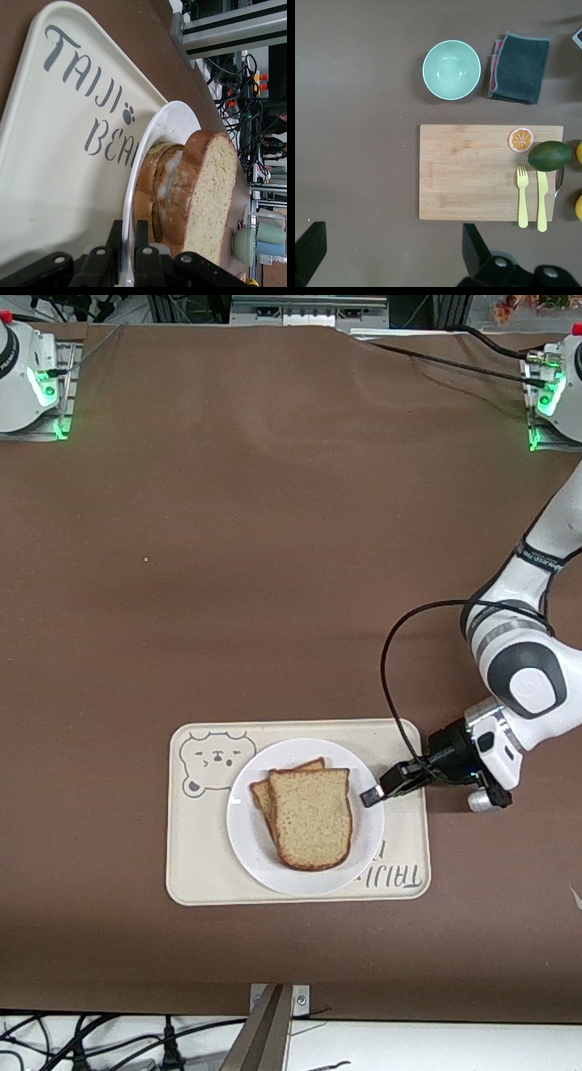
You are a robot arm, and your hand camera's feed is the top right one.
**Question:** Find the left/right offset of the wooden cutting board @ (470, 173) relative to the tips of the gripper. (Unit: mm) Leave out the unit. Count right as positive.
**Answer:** +154

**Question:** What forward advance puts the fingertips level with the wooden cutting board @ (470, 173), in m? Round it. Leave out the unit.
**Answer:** 0.38

